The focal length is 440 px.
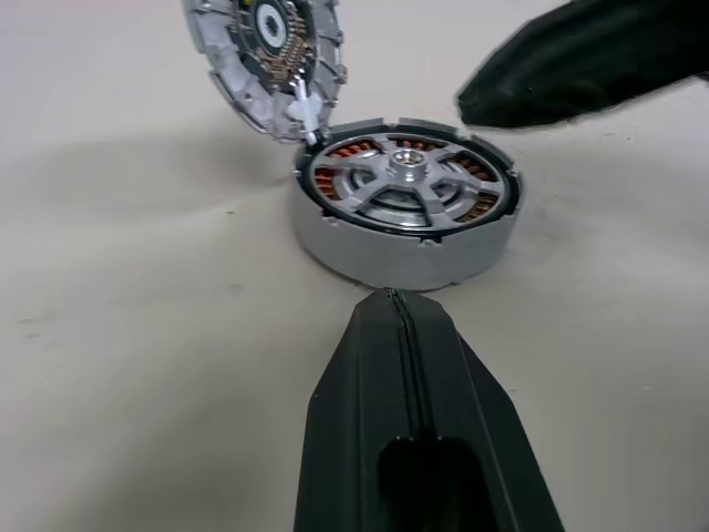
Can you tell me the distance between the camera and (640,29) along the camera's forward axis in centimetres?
11.7

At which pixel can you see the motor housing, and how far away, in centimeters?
(388, 253), 15.0 centimeters

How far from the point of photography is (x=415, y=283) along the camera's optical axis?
0.16 metres

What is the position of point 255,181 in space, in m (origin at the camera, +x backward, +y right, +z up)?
(-0.210, -0.048, 0.042)

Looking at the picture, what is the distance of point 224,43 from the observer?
0.15 metres

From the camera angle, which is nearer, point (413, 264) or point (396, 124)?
point (413, 264)

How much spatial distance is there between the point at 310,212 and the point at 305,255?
2.2cm

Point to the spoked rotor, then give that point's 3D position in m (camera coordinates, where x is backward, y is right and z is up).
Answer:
(406, 185), at (-0.168, 0.020, 0.032)

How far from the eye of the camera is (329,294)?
0.16 m

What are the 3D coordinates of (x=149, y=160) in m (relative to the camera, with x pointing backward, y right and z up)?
(-0.216, -0.102, 0.054)

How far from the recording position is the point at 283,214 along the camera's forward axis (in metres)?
0.19

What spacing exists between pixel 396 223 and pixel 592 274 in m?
0.08

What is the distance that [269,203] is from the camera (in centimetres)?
19.9

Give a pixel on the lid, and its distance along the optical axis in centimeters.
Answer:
(266, 43), 17.0 centimeters

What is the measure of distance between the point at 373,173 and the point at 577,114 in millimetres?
75

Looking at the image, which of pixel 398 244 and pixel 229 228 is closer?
pixel 398 244

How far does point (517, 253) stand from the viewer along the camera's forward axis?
18.0 cm

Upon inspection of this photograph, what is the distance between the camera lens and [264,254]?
0.569 ft

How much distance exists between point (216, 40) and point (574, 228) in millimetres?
162

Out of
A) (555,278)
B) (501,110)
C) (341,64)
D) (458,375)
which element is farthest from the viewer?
(341,64)
